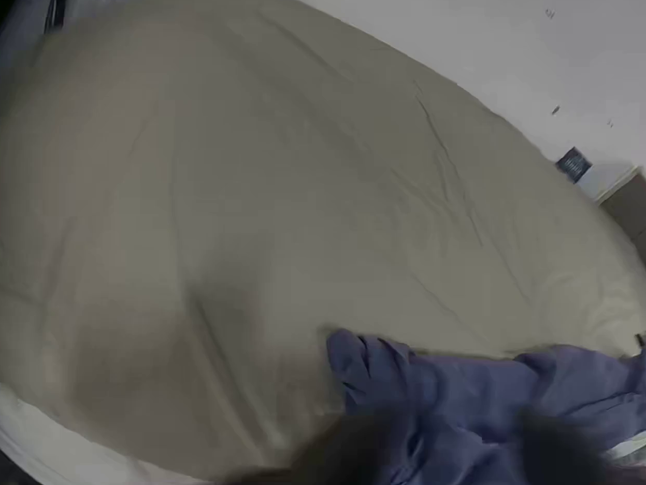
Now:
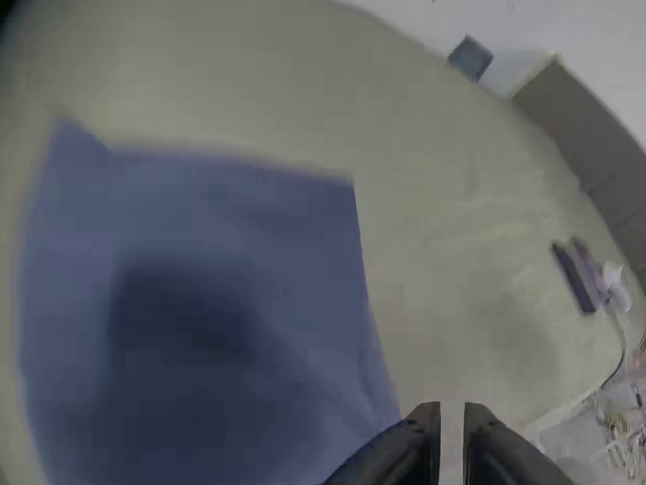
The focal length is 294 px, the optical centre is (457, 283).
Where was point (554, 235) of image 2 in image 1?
[636, 329]
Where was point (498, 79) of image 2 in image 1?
[591, 183]
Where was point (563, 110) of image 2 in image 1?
[643, 219]
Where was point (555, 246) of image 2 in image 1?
[636, 337]
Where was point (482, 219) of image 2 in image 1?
[606, 317]
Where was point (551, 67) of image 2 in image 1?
[635, 178]
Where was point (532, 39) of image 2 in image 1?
[622, 151]
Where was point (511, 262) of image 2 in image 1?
[620, 346]
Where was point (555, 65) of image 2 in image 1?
[638, 177]
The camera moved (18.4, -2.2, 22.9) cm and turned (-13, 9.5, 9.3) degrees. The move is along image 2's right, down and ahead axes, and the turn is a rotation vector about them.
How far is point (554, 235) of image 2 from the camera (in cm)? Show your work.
Match in image 1: (636, 329)
Lens distortion: too large to triangulate
Depth ~ 57.4 cm
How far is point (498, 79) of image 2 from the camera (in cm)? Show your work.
Match in image 1: (591, 183)
Lens distortion: too large to triangulate
Depth ~ 114.1 cm
